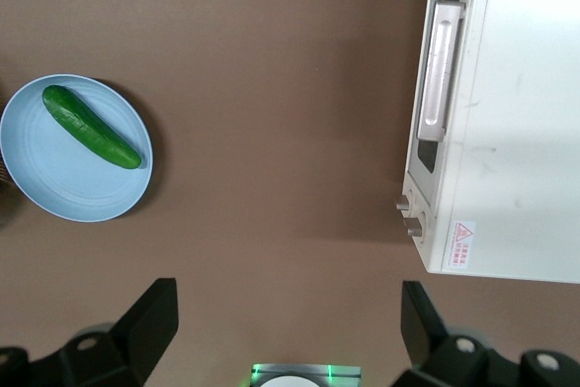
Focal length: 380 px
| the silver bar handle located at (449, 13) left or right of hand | Right |
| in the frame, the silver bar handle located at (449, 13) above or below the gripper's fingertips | Above |
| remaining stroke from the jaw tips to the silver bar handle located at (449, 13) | 22.0 centimeters |
